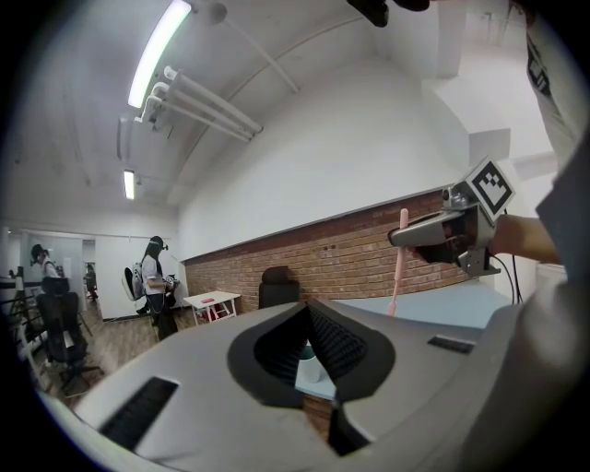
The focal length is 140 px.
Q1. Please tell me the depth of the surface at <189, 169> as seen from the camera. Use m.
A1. 2.15 m.

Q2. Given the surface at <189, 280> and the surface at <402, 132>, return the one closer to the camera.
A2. The surface at <402, 132>.

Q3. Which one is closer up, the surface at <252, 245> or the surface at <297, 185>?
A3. The surface at <297, 185>.

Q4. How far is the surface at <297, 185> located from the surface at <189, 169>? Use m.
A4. 2.52 m.

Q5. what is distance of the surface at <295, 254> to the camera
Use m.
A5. 1.26 m.

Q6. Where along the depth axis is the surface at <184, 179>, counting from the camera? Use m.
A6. 2.37 m.

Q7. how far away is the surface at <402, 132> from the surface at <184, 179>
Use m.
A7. 3.63 m.

